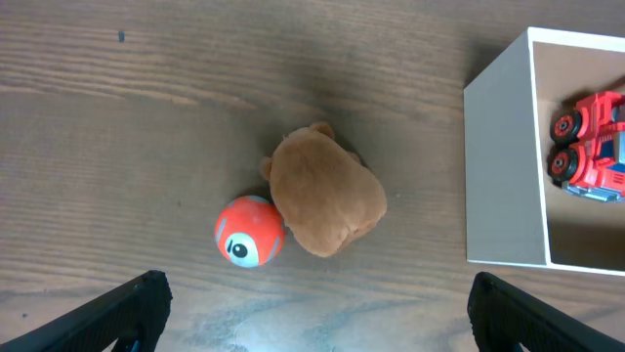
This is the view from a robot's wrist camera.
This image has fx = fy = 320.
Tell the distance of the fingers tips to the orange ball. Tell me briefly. Around 16.1 cm to the orange ball.
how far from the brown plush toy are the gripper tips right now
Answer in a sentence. It's 13.4 cm.
